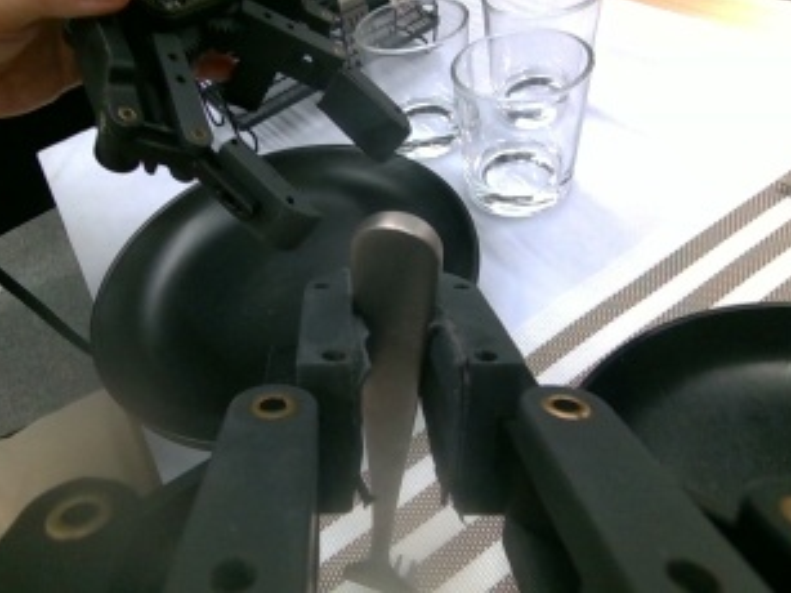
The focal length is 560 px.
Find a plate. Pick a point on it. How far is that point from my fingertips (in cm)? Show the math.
Where the fingertips would meet: at (383, 315), depth ≈ 11.2 cm
Plate: at (194, 328), depth ≈ 31.0 cm
Ahead = object depth − fingertip depth = 31.0 − 11.2 = 19.8 cm
Right of the fingertips ≈ -8.9 cm
Down from the fingertips ≈ 1.9 cm
Straight-line distance = √(ahead² + right² + down²) = √(19.8² + (-8.9)² + 1.9²) = 21.8 cm
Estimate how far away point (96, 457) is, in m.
0.387
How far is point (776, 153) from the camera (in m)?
0.327
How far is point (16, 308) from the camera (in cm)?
142.3
